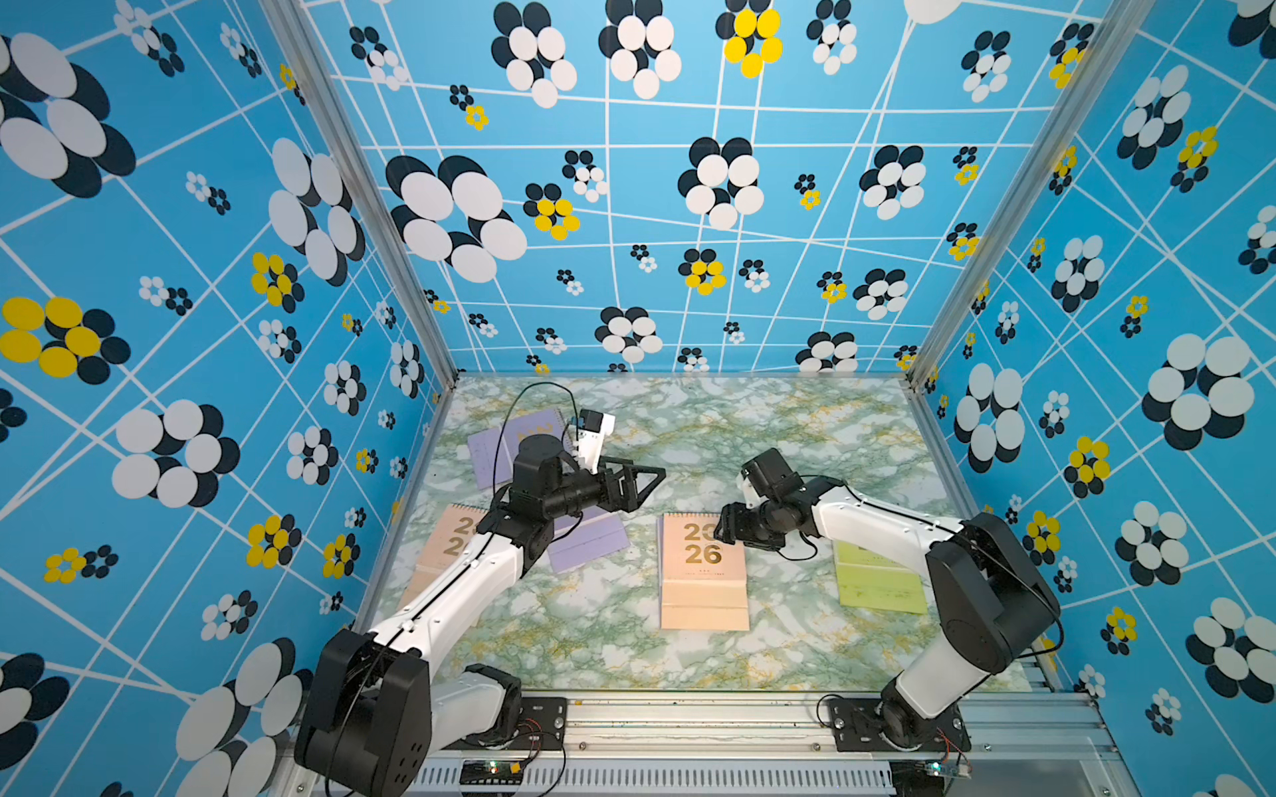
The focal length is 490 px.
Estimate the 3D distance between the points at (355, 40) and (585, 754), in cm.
112.9
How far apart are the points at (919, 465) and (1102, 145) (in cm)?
61.5
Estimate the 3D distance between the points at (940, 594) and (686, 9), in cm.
84.1
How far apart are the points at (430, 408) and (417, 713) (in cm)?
89.6
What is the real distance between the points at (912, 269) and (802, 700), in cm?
87.5
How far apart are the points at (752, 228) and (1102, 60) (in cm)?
54.9
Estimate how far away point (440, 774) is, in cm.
71.6
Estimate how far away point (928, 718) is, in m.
0.62
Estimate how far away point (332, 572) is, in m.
0.84
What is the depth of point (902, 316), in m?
1.14
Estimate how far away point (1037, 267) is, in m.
0.88
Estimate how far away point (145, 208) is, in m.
0.53
